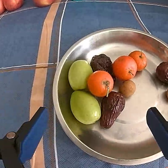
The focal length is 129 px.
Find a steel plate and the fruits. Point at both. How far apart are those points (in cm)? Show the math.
Steel plate: at (118, 146), depth ≈ 15.6 cm
Fruits: at (99, 83), depth ≈ 16.4 cm
Difference in the image plane ≈ 9.3 cm
Depth difference = 16.4 - 15.6 = 0.8 cm
Distance = √(difference in the image plane² + depth difference²) = √(9.3² + 0.8²) = 9.3 cm
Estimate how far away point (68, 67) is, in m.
0.20
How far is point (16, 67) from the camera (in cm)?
22.5
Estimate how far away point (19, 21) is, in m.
0.29
